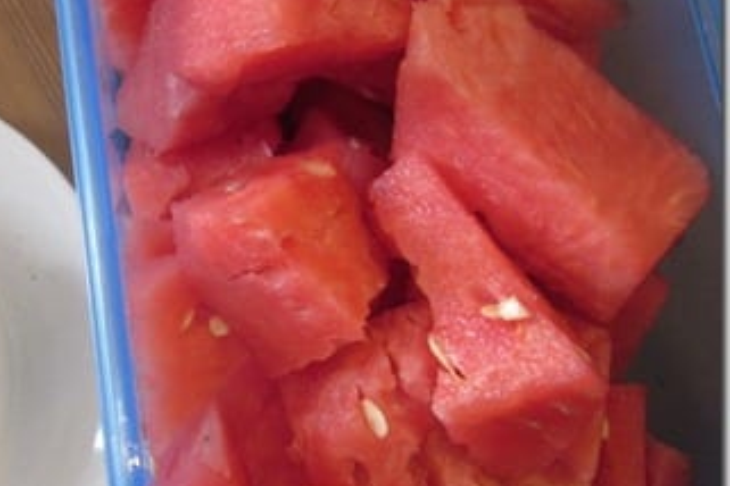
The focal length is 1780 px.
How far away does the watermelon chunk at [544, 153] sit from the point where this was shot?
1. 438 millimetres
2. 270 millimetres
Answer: 1
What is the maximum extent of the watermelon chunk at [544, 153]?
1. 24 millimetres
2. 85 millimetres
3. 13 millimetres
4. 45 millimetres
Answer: 2
